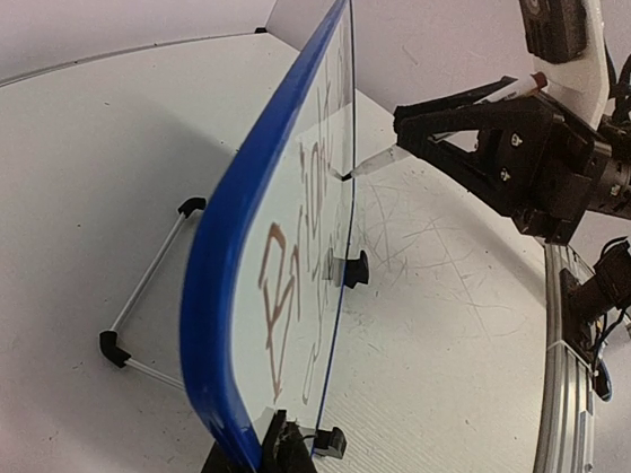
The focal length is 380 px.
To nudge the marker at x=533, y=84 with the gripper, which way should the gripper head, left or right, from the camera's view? right
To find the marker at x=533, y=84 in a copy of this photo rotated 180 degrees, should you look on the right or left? left
